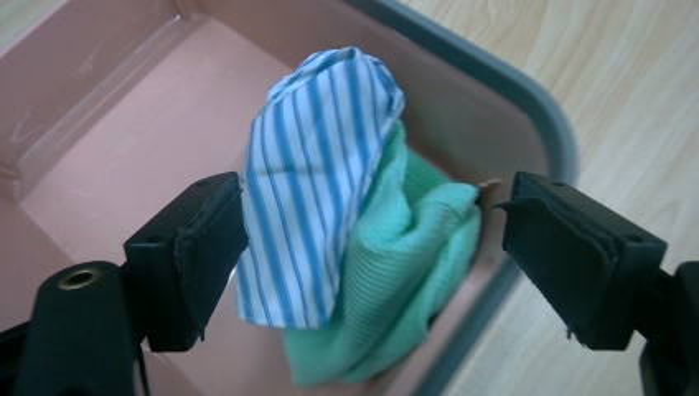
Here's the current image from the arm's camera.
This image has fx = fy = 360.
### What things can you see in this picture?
I can see a blue and white striped cloth, a green cloth, a pinkish bin with a grey rim, a light wood-look surface and two black gripper fingers.

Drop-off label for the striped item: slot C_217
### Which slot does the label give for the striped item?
The label gives slot C_217 for the striped item.

### Which lies at a shorter distance from the camera: the green cloth near (396, 273) or the surface at (694, 208)?
the green cloth near (396, 273)

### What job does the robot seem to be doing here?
Picking up fabric items

### camera distance: the surface at (614, 368) less than the point near (309, 177)?
no

### What's the range from the camera to the surface at (449, 238) (cm)?
~15.2 centimetres

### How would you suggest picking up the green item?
Pinch a raised fold gently and lift it slowly, since it is soft and can bunch up.

### How far off is the surface at (188, 27) from whoever took this picture (cm)?
~25.1 centimetres

